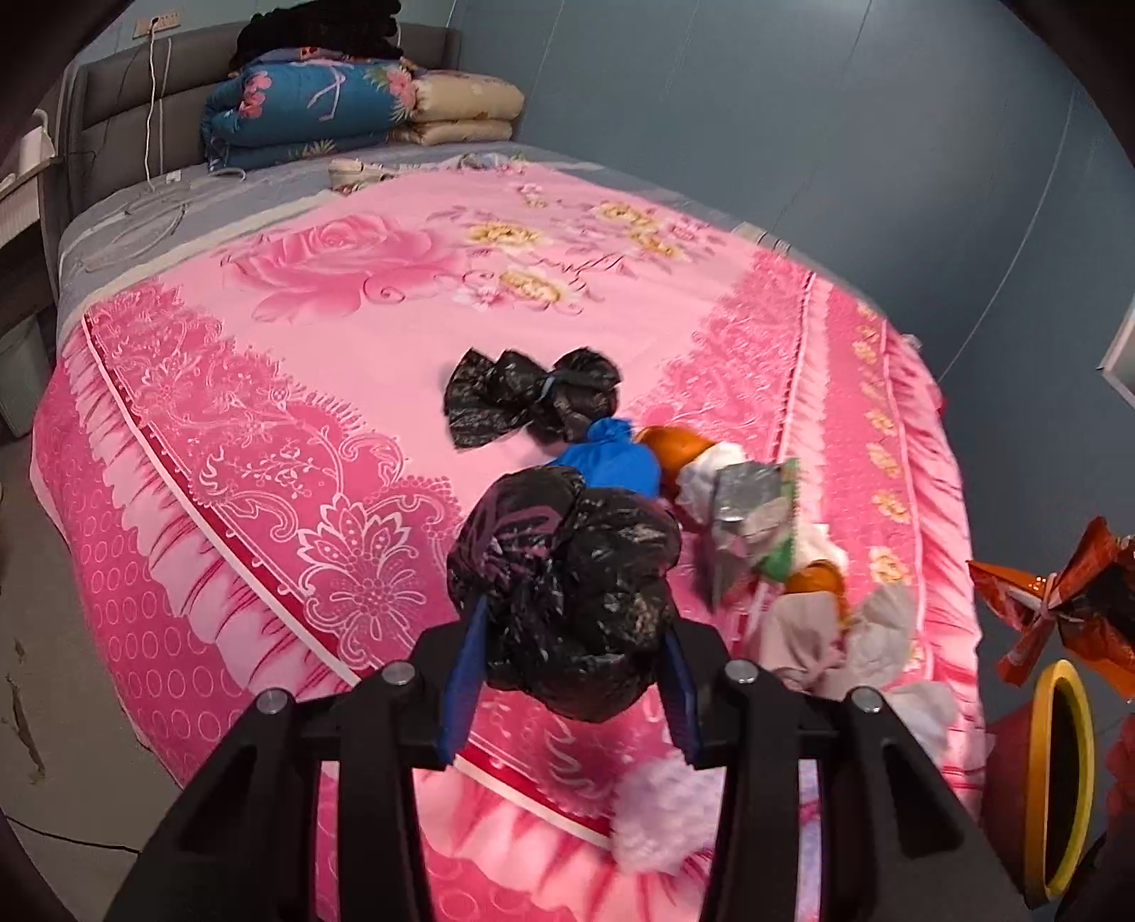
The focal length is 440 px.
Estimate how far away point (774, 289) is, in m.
0.67
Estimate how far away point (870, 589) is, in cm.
27.9
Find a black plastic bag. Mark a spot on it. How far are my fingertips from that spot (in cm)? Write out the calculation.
Where the fingertips would meet: pixel (567, 596), depth ≈ 13.1 cm
Black plastic bag: pixel (490, 398), depth ≈ 30.0 cm
Forward = object depth - fingertip depth = 30.0 - 13.1 = 16.9 cm
Right of the fingertips ≈ -5.4 cm
Down from the fingertips ≈ -9.4 cm
Straight-line distance = √(forward² + right² + down²) = √(16.9² + (-5.4)² + (-9.4)²) = 20.1 cm
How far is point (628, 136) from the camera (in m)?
1.34
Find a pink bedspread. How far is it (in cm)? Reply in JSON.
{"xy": [250, 475], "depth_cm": 21.0}
